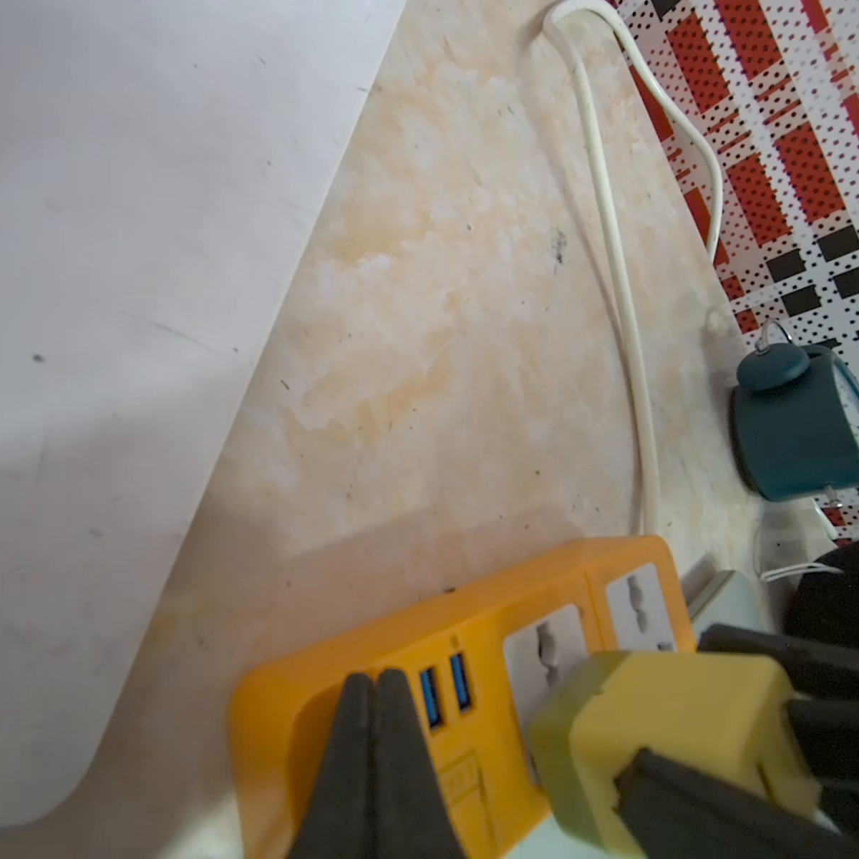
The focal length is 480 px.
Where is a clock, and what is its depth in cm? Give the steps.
Pixel: (793, 425)
Opposite edges: (801, 346), (821, 492)
Span in pixels = sqrt((821 - 801)**2 + (492 - 346)**2) = 147 px
Actual span ~ 8.3 cm
Depth = focal length * actual span / span in pixels = 480 * 8.3 / 147 = 27.1 cm
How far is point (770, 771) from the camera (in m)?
0.090
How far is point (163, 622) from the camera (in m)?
0.107
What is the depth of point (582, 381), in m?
0.227
